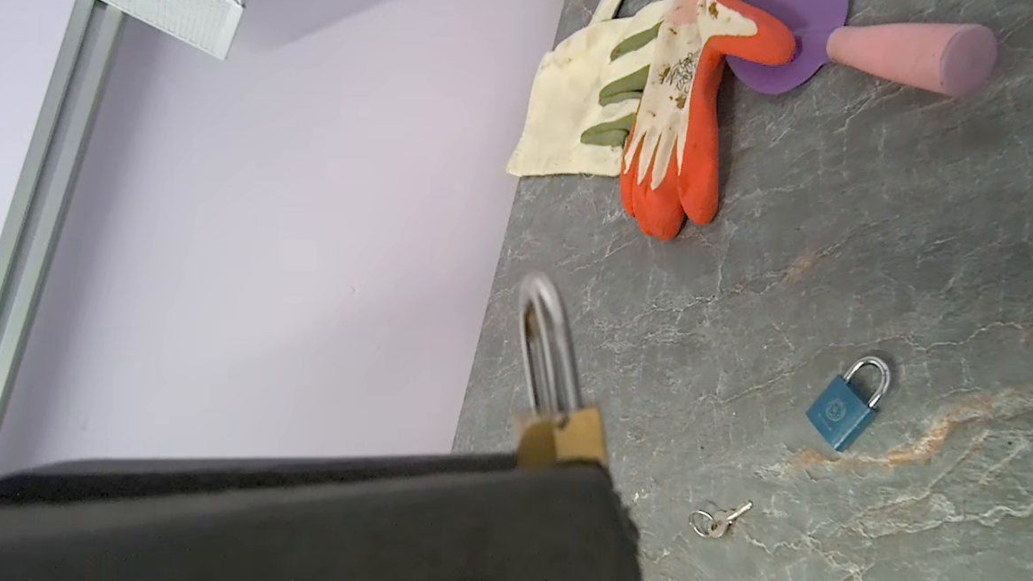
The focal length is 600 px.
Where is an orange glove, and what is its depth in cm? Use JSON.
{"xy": [670, 170], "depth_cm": 41.3}
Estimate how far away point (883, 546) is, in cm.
26.0
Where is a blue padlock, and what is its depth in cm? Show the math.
Pixel: (842, 415)
Opposite edges: (822, 435), (886, 363)
Size in pixels = sqrt((886 - 822)**2 + (435 - 363)**2) = 96 px
True size ~ 4.3 cm
Depth = focal length * true size / size in pixels = 600 * 4.3 / 96 = 26.9 cm
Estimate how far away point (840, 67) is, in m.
0.340
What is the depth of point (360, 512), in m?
0.060
